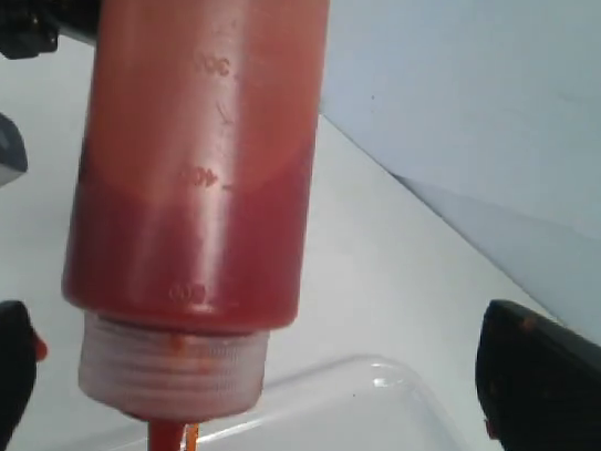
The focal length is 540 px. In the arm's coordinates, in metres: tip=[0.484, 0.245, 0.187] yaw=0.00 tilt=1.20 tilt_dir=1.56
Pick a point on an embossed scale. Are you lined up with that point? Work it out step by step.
Embossed scale: at (197, 176)
Going straight down, the gripper lands at: (253, 368)
Gap right in the image ≈ -0.014 m
Gap up in the image ≈ 0.022 m
Image right, in the arm's axes = (cos(yaw), sin(yaw)) = (cos(0.00), sin(0.00)) = (1.000, 0.000)
Image up, in the arm's axes = (-sin(yaw), cos(yaw)) = (0.000, 1.000)
Move = gap right · image right + gap up · image up = -0.014 · (1.000, 0.000) + 0.022 · (0.000, 1.000) = (-0.014, 0.022) m
New position = tip + move = (0.484, 0.245) + (-0.014, 0.022) = (0.470, 0.267) m
Length of the move = √((-0.014)² + 0.022²) = 0.026 m
Lined up (within 0.02 m)? 0.026 ≥ 0.02, so no
